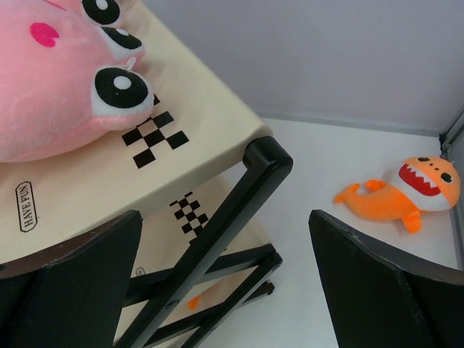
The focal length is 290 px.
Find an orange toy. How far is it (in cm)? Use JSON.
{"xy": [424, 185], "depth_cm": 51.6}
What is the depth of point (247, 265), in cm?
32.0
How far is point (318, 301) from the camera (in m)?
0.513
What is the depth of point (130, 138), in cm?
18.9
